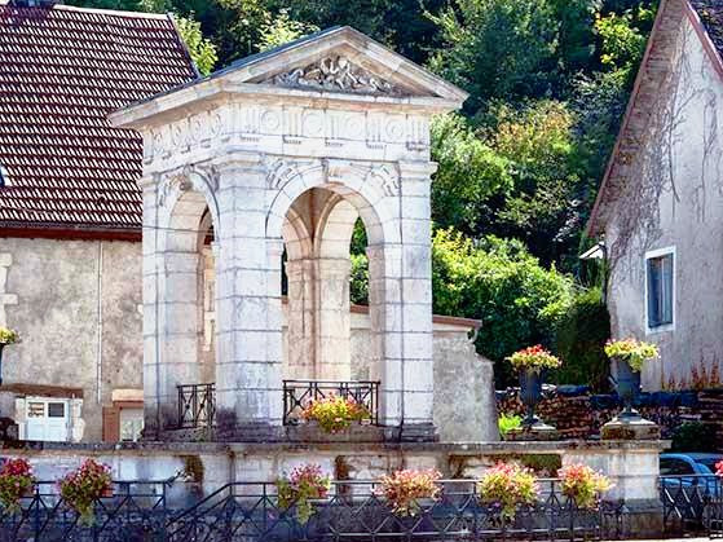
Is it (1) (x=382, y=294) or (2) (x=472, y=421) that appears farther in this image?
(2) (x=472, y=421)

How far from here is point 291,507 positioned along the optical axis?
30.3m

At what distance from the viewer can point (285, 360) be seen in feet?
118

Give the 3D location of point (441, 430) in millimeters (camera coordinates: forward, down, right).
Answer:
(42462, 2817, 1420)

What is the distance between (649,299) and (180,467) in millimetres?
17345

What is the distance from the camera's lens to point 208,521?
30310mm

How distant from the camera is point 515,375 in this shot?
55.4 metres

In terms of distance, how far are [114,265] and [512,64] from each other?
1311 inches

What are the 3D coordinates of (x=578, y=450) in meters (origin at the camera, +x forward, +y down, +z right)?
(32.87, 2.46, 2.97)

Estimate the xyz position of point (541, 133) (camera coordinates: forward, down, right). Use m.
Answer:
(67.48, -3.86, 5.06)

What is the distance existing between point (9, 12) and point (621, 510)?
17416 mm

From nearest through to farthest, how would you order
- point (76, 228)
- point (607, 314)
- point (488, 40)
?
point (76, 228) → point (607, 314) → point (488, 40)

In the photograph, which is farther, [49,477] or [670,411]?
[670,411]

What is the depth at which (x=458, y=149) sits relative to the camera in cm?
6202

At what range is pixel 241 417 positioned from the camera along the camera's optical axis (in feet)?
105

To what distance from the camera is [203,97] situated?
32.6 meters

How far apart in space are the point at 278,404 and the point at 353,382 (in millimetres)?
1865

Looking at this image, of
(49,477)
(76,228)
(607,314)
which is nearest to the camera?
(49,477)

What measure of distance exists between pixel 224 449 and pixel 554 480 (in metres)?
4.34

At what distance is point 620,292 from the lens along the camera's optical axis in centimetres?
4797

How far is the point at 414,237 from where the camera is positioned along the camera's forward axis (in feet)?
110

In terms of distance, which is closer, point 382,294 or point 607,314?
point 382,294

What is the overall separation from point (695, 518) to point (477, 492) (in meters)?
3.58
